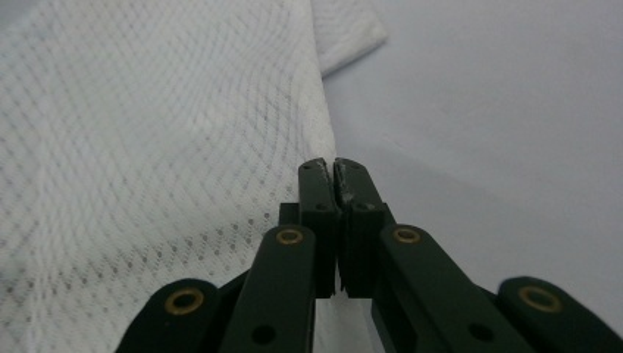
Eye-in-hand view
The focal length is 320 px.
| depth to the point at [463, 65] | 141 millimeters |
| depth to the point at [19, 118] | 158 millimeters |
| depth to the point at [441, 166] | 127 millimeters |
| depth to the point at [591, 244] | 106 millimeters |
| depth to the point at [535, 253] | 109 millimeters |
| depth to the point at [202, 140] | 142 millimeters |
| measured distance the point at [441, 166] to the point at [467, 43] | 62 millimeters |
